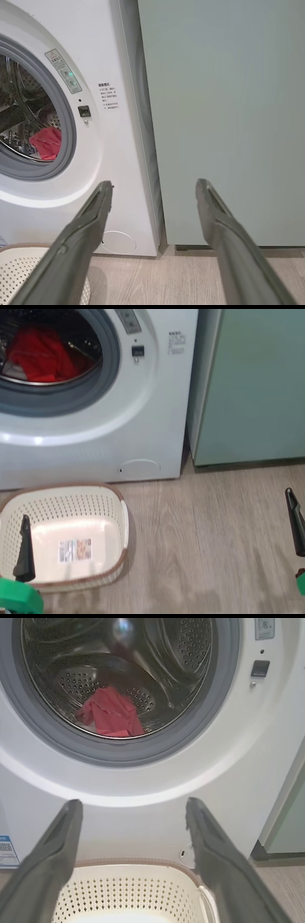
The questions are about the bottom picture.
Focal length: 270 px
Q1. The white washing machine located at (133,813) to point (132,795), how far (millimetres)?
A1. About 35mm.

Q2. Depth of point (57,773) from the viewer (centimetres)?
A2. Somewhere near 46.1cm.

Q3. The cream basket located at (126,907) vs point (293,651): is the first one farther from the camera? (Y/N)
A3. Y.

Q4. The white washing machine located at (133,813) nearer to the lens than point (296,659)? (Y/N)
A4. N.

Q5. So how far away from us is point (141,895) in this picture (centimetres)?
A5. 54.0cm.

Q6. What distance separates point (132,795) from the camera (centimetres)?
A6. Estimated at 50.0cm.

